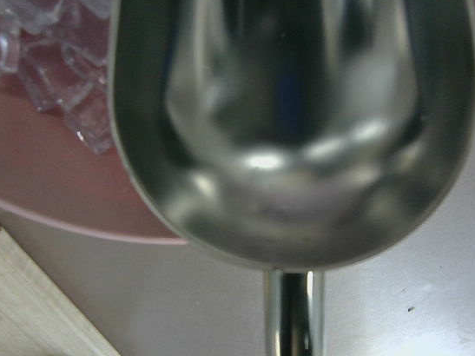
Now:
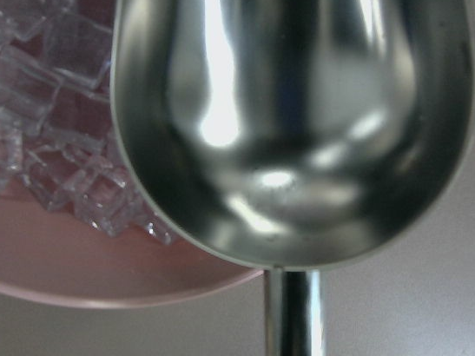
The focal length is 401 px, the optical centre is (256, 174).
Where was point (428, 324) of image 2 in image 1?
[382, 264]
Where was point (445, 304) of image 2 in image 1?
[403, 253]
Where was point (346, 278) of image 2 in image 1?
hidden
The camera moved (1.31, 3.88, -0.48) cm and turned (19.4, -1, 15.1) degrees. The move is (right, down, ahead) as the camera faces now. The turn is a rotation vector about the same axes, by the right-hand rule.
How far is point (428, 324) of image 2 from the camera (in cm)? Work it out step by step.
In image 1: (382, 264)
Lens distortion: small
Corrected for the turn = (382, 264) rotated by (-19.4, 1, -15.1) degrees = (448, 379)
Parallax in y = 379 − 324 = 55 px
Pixels from centre = 379 − 174 = 205 px
Depth = (focal length × move down − pixels from centre × move ahead) / parallax = (401 × 3.88 − 205 × (-0.48)) / 55 = (1555.88 − (-98.4)) / 55 = 1654.28 / 55 = 30.1 cm
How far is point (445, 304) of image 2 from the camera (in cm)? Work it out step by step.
In image 1: (403, 253)
Lens distortion: small
Corrected for the turn = (403, 253) rotated by (-19.4, 1, -15.1) degrees = (466, 359)
Parallax in y = 359 − 304 = 55 px
Pixels from centre = 359 − 174 = 185 px
Depth = (focal length × move down − pixels from centre × move ahead) / parallax = (401 × 3.88 − 185 × (-0.48)) / 55 = (1555.88 − (-88.8)) / 55 = 1644.68 / 55 = 29.9 cm
